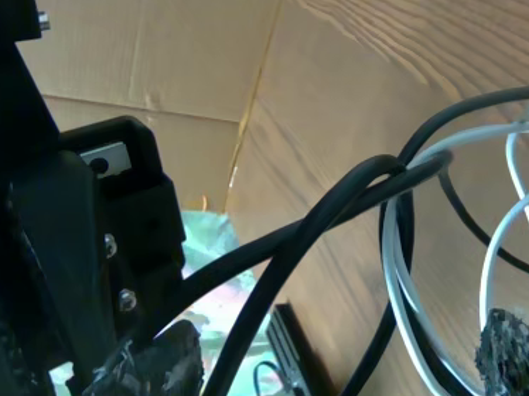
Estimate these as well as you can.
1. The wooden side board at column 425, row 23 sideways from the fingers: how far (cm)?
Right 9.9 centimetres
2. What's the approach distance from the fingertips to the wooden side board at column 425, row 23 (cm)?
42.7 centimetres
